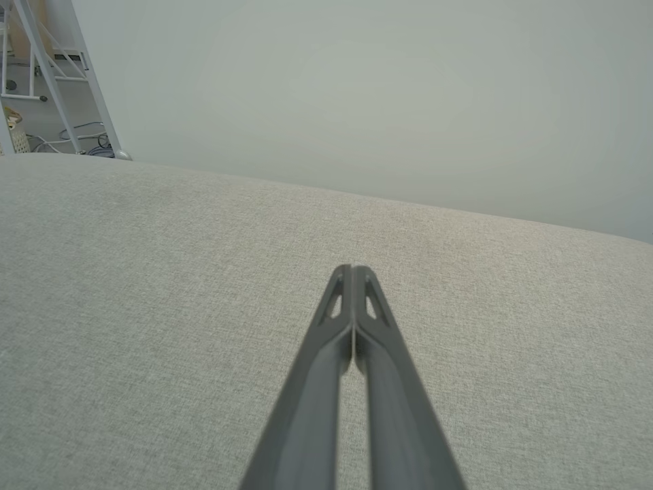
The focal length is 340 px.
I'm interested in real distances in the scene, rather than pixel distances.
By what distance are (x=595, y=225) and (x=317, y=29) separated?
1.979 ft

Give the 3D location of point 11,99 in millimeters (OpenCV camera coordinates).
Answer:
(-1880, -870, 1979)

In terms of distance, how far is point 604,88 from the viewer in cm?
46.4

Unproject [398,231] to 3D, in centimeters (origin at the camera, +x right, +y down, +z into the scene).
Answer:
(8.3, -1.6, 38.0)

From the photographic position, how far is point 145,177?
0.467 m

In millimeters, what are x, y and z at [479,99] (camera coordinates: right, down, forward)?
(248, -235, 525)

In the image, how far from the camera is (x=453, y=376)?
23.5 cm

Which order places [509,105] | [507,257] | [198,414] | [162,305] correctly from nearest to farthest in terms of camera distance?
[198,414]
[162,305]
[507,257]
[509,105]

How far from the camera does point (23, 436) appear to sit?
0.204m

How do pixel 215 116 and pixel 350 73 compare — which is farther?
pixel 215 116

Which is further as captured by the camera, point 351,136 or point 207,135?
point 207,135

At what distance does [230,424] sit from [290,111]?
558 millimetres

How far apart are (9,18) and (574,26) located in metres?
2.843

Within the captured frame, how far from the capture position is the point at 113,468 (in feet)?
0.629

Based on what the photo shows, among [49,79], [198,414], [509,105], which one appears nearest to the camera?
[198,414]

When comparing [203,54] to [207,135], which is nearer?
[203,54]

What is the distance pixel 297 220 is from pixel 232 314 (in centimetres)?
14.7

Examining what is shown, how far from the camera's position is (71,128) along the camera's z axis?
1.355 meters

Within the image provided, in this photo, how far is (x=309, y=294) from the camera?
0.291m

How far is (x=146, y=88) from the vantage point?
2.288ft

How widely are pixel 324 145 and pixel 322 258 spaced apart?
0.388 m

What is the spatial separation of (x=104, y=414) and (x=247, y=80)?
1.899 feet

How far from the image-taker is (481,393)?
0.226 meters
